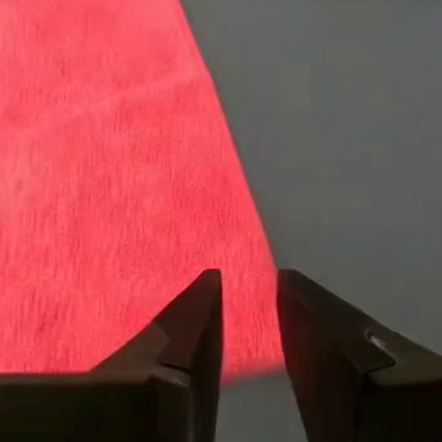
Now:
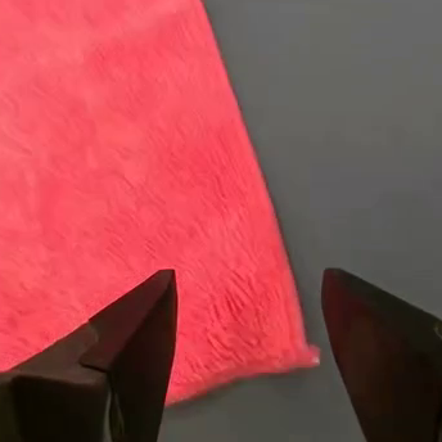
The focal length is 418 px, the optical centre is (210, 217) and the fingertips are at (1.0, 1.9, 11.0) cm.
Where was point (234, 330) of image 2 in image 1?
[231, 340]
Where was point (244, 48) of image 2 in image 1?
[244, 113]
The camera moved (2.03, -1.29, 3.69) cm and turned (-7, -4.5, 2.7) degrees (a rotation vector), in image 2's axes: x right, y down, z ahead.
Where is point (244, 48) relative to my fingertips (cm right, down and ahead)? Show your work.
Same point in image 1: (244, 113)
Lens distortion: small
Corrected for the turn = (244, 113) rotated by (7, 4.5, -2.7) degrees = (273, 53)
Shift in x = 273 - 244 = 29 px
Pixels from centre = 273 - 210 = 63 px
Depth = (focal length * move right - pixels from centre * move ahead) / shift = (418 * 2.03 - 63 * 3.69) / 29 = (848.54 - 232.47) / 29 = 616.07 / 29 = 21.2 cm
Right of the camera = (x - centre x) * depth / focal length = (244 - 210) * 21.2 / 418 = 1.7 cm
Down from the camera = (y - centre y) * depth / focal length = (48 - 217) * 21.2 / 418 = -8.6 cm
From the fingertips = (right, down, depth) - fingertips = (1.7, -8.6, 21.2) - (1.0, 1.9, 11.0) = (0.7, -10.5, 10.2) cm
Between the fingers? no
